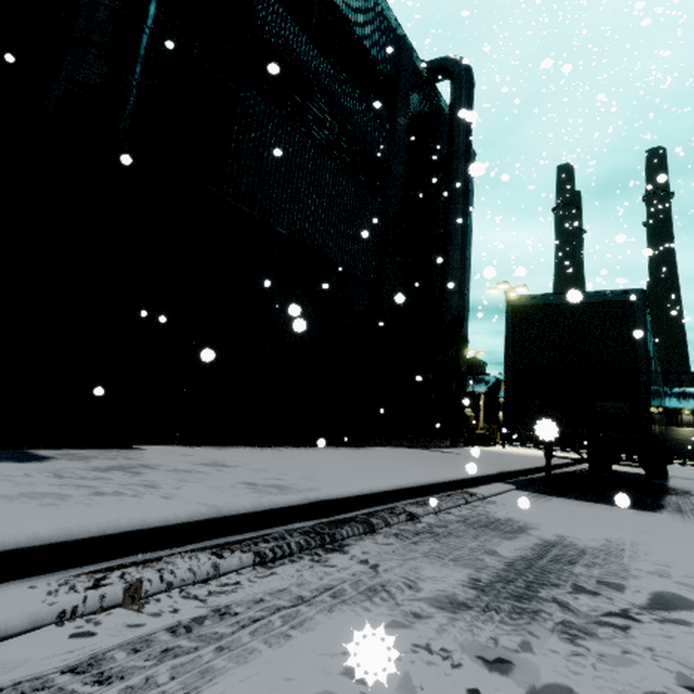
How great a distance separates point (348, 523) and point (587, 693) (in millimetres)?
2676

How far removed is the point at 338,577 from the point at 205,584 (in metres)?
0.86

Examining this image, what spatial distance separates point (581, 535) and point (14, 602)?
5.55m

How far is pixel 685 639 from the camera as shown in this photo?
2878 millimetres

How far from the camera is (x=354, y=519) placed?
4866 mm

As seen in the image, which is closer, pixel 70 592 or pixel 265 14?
pixel 70 592

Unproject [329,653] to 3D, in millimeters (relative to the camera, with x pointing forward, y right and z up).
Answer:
(2299, -79, -1366)

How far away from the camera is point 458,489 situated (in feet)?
26.6

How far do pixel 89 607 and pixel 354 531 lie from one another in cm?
252

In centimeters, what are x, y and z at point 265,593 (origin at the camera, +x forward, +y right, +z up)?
(293, -47, -141)

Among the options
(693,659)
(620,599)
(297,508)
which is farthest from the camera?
(297,508)

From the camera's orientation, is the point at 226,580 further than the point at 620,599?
No

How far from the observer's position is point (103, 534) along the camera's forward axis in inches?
113

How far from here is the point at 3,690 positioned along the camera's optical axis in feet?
5.84

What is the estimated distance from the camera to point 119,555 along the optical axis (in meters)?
2.98

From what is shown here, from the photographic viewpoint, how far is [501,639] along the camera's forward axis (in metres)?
2.62

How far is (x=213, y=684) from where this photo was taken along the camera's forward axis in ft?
6.41

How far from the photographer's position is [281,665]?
217 cm

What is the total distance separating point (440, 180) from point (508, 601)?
65.7 ft

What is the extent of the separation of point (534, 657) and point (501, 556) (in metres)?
1.98

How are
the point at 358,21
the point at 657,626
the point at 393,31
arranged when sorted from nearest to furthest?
the point at 657,626, the point at 358,21, the point at 393,31

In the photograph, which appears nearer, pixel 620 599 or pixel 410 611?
pixel 410 611

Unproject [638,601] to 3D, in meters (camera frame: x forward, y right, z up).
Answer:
(3.52, 2.05, -1.76)
